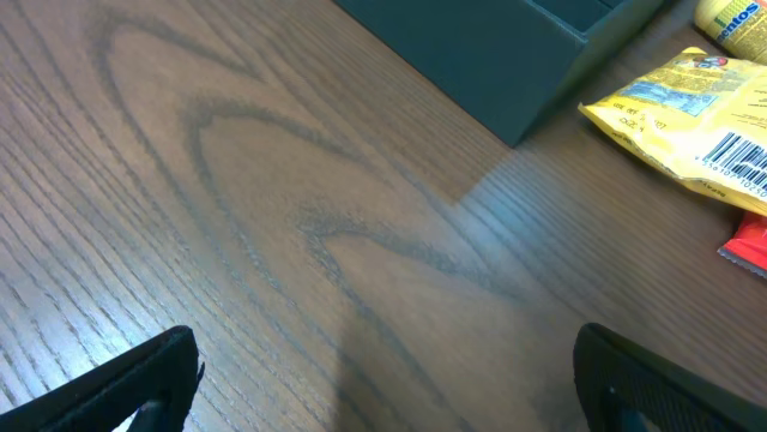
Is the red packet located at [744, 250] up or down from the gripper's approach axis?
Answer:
down
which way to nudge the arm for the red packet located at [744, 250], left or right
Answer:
right
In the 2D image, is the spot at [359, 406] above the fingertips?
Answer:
no
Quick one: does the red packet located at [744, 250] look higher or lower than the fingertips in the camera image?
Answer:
higher
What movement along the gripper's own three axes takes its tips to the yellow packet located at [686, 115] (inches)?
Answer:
right by 6.5; up by 1.3; forward by 5.6
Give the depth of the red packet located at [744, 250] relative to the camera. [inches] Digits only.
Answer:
8.2
